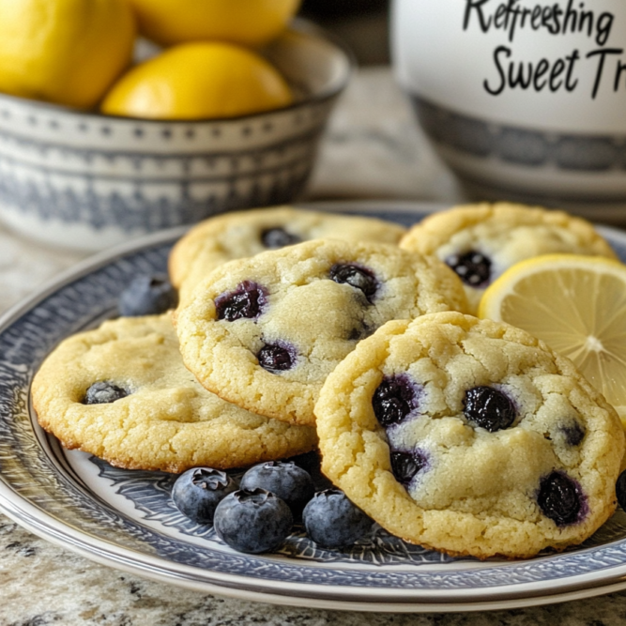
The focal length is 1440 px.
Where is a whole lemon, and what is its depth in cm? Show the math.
Location: (198, 83)
Endpoints: (106, 96), (282, 78)
Size in pixels = √((282 - 106)² + (96 - 78)²) = 177 px
Actual size ≈ 5.7 cm
Distance = focal length × actual size / size in pixels = 1440 × 5.7 / 177 = 46.4 cm
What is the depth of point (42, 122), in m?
0.451
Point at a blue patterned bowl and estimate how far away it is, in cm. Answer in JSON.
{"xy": [138, 156], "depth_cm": 45.6}
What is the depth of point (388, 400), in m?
0.335
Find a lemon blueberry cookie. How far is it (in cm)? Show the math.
Location: (468, 436)
Endpoints: (321, 390), (613, 482)
Size in pixels = √((613 - 321)² + (482 - 390)²) = 306 px
Actual size ≈ 7.0 cm
Distance = focal length × actual size / size in pixels = 1440 × 7.0 / 306 = 32.9 cm
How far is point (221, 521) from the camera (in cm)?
32.3
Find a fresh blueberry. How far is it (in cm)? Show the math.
Location: (253, 520)
Endpoints: (213, 517), (293, 523)
Size in pixels = √((293 - 213)² + (523 - 517)²) = 80 px
Actual size ≈ 1.8 cm
Distance = focal length × actual size / size in pixels = 1440 × 1.8 / 80 = 32.4 cm
